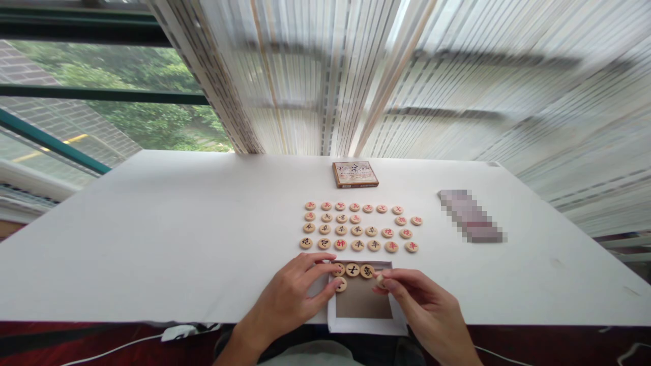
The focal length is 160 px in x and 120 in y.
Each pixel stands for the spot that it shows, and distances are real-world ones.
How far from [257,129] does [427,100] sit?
48.4 cm

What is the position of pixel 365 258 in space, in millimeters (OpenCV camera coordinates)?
(75, 196, 307)

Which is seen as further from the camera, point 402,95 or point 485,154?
point 485,154

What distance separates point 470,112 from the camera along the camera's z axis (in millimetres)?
444

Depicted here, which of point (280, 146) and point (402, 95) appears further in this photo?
point (280, 146)

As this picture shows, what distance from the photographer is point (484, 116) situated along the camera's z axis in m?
0.454

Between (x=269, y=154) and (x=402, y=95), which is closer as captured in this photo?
(x=402, y=95)

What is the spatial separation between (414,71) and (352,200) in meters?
0.402

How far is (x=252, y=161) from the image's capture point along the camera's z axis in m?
0.556

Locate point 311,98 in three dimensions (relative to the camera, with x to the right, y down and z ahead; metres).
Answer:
(-0.039, -0.276, 0.398)

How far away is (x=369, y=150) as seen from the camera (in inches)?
22.36

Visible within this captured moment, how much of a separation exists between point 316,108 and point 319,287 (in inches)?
20.11

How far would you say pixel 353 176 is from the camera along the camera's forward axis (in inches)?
17.64

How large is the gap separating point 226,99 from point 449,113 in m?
0.579

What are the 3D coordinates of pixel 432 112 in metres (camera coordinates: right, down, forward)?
(0.297, -0.255, 0.444)

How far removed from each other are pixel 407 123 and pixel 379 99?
0.171 meters

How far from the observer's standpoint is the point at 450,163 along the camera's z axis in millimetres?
591

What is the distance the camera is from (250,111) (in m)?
0.429

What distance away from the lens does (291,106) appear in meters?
0.428

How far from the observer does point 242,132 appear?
45.3 cm

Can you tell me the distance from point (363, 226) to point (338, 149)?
1.080ft
